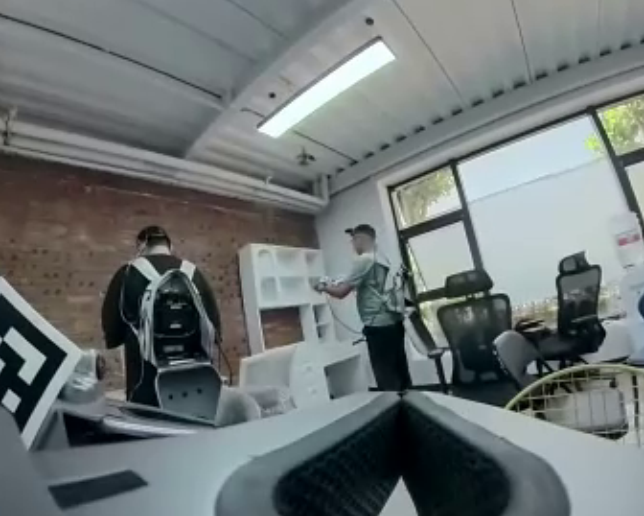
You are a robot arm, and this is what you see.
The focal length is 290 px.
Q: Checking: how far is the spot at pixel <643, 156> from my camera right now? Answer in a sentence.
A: The distance between the lens and the spot at pixel <643, 156> is 1.53 m.
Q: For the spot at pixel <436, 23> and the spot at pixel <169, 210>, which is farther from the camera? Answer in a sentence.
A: Seen from the camera, of the spot at pixel <436, 23> and the spot at pixel <169, 210> the further one is the spot at pixel <169, 210>.
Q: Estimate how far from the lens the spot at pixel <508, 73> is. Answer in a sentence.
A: The spot at pixel <508, 73> appears at a camera distance of 2.02 m.
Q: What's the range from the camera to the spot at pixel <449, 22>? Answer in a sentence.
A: In this image, the depth of the spot at pixel <449, 22> is roughly 1.58 m.
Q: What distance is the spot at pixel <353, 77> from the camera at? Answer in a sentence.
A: Seen from the camera, the spot at pixel <353, 77> lies at a depth of 1.75 m.
